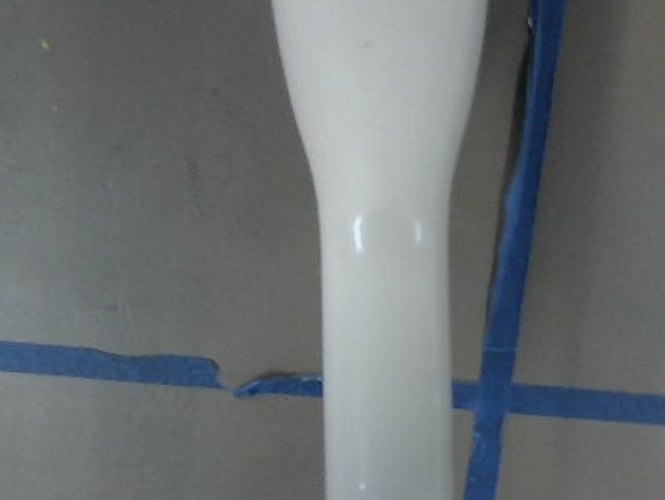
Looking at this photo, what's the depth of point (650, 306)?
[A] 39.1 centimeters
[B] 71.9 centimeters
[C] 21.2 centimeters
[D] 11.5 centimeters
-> [C]
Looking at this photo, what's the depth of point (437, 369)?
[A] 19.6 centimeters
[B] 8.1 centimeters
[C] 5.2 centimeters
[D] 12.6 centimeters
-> [D]
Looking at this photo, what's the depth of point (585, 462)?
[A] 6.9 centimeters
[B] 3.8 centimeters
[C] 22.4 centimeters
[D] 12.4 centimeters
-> [C]
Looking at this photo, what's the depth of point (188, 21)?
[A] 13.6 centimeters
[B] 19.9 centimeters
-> [B]
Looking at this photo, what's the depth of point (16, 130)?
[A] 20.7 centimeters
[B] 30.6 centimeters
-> [A]
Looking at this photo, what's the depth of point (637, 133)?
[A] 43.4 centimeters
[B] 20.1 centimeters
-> [B]
